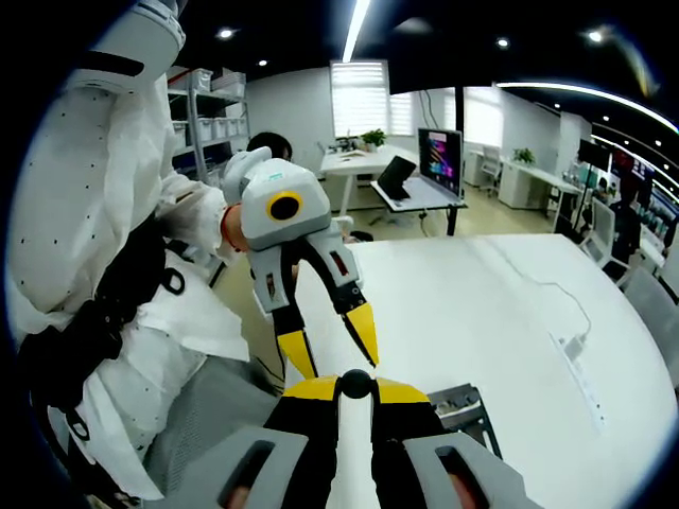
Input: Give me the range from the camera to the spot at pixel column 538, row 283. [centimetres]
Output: 48.7 cm
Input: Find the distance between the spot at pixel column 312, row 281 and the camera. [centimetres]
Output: 56.2 cm
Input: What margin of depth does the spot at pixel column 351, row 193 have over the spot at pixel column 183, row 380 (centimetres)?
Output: 285.4 cm
